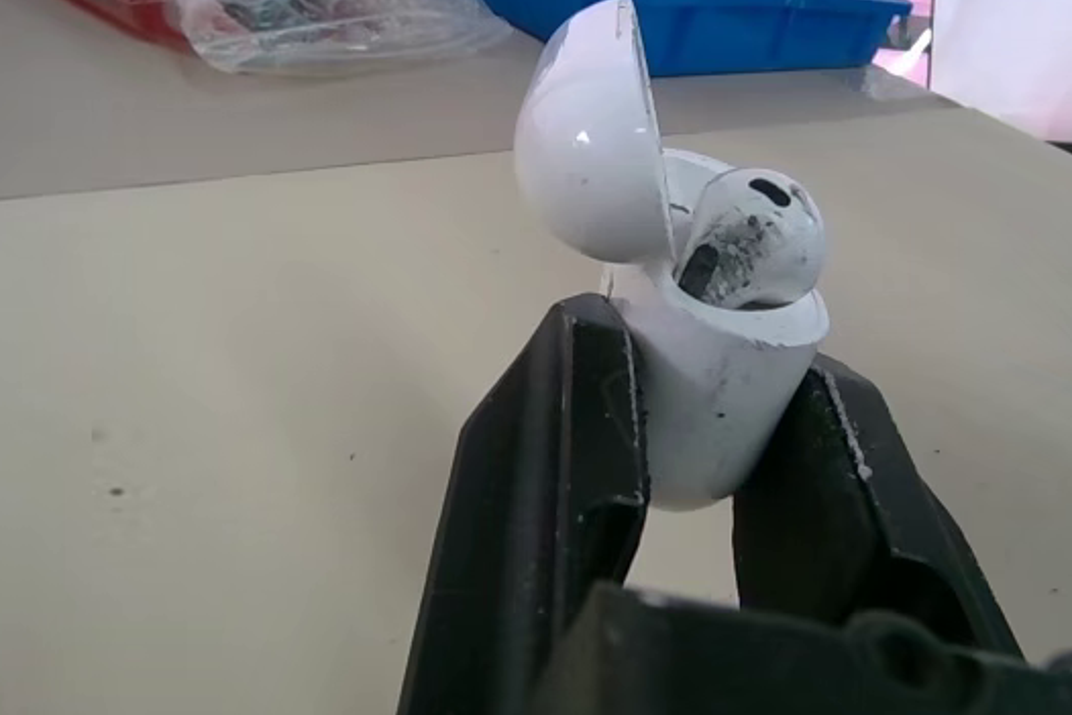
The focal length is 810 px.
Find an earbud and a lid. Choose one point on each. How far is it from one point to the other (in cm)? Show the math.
Earbud: pixel (757, 247), depth ~ 7.0 cm
Lid: pixel (587, 151), depth ~ 6.5 cm
Gap in the image plane ~ 1.6 cm
Depth gap = 7.0 - 6.5 = 0.5 cm
Straight-line distance = sqrt(gap in the image plane**2 + depth gap**2) = sqrt(1.6**2 + 0.5**2) = 1.7 cm
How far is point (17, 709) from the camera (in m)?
0.133
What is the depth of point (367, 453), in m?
0.195
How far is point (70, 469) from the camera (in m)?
0.172
